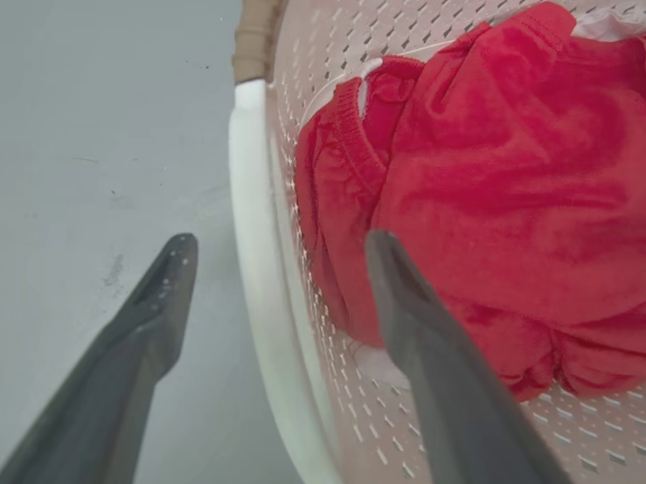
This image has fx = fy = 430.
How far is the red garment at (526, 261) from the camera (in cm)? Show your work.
Physical span ≈ 21.2 cm
Edges: (525, 11), (528, 397)
Apparent span = √((528 - 525)² + (397 - 11)²) = 386 px
Distance from the camera = focal length · physical span / apparent span = 430 · 21.2 / 386 = 23.6 cm
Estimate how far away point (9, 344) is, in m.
0.290
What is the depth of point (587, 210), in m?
0.211
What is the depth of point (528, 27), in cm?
23.6
